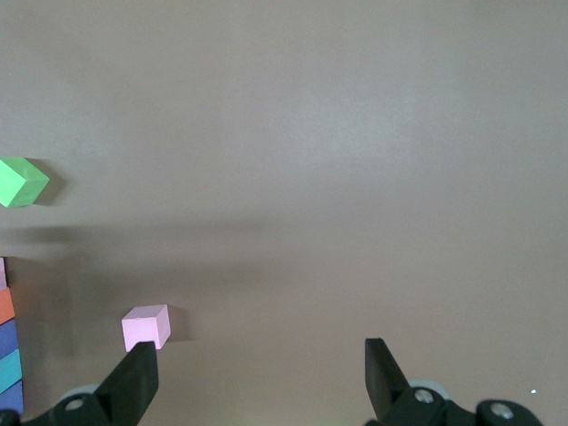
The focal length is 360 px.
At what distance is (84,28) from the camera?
0.61 m

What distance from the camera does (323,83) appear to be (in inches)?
24.09

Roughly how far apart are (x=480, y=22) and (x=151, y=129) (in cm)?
59.5

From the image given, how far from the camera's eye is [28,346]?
681 millimetres

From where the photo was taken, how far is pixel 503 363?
2.190ft

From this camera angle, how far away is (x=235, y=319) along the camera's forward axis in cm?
66.8

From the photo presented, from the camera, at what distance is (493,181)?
2.053ft

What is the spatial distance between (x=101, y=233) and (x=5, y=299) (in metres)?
0.21

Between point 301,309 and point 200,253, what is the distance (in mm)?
214

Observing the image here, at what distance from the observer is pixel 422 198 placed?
63.3 centimetres

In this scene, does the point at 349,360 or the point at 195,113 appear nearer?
the point at 195,113

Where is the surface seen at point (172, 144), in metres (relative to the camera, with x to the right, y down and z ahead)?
(-0.198, -0.121, 0.630)

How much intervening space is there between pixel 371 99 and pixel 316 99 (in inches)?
3.81

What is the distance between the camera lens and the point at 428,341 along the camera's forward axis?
0.67 metres

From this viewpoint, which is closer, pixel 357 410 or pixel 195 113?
pixel 195 113

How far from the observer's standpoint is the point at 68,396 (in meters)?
0.10

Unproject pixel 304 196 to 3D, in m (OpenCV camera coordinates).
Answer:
(0.036, -0.030, 0.637)

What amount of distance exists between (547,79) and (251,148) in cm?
52.4

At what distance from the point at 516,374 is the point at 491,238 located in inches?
10.84

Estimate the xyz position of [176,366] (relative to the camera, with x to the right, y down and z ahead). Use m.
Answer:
(-0.209, 0.297, 0.681)

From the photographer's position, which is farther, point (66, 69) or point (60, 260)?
point (60, 260)
